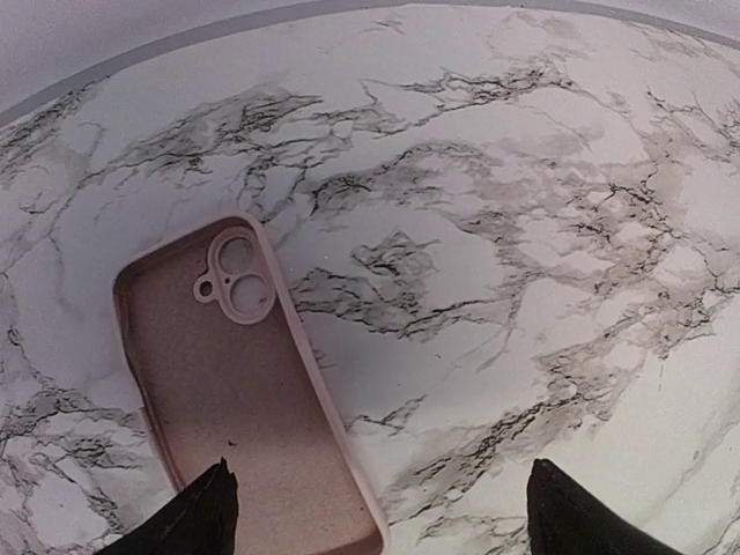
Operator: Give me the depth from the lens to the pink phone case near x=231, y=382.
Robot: Depth: 14.5 cm.
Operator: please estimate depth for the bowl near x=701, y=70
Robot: I can't find the bowl in this picture.
